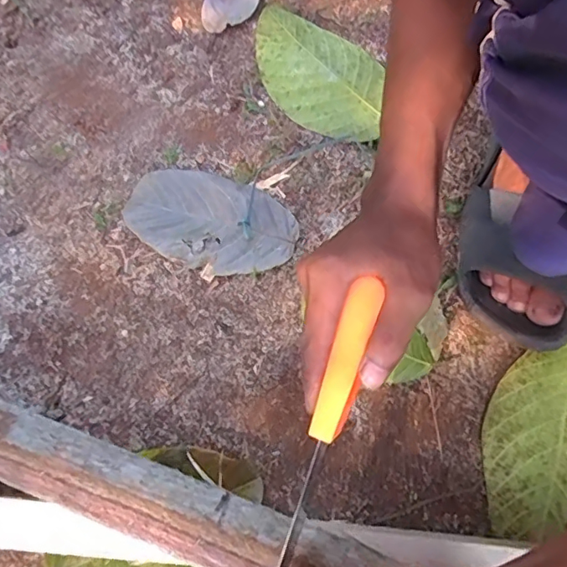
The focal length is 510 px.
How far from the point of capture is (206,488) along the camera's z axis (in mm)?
416

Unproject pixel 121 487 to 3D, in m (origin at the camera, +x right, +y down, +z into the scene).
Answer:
(-0.123, 0.153, 0.399)

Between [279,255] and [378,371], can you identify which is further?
[279,255]

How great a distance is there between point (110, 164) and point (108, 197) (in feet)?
0.142

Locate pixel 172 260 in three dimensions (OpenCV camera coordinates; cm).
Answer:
(-11.9, -2.5, 54.4)

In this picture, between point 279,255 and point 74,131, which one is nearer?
point 279,255

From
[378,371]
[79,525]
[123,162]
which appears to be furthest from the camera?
[123,162]

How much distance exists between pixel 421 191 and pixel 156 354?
31.5cm

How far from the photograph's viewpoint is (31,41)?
651 mm

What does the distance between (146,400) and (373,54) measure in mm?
494

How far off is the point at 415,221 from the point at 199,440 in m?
0.299

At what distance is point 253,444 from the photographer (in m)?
0.491

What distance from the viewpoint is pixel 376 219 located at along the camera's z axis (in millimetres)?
324

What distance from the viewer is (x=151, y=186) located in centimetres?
57.0

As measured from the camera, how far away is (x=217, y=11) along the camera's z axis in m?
0.651

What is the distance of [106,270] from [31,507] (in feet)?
0.754

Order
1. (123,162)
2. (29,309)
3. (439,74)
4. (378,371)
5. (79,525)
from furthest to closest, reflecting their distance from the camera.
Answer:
(123,162), (29,309), (79,525), (439,74), (378,371)

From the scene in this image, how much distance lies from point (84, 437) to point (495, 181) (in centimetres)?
45.8

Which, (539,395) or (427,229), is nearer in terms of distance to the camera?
(427,229)

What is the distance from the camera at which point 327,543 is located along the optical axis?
1.292ft

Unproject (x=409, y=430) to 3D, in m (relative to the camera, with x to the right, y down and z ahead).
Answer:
(0.117, 0.137, 0.495)

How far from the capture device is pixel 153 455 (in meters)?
0.480

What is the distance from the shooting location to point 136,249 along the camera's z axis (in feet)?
1.815
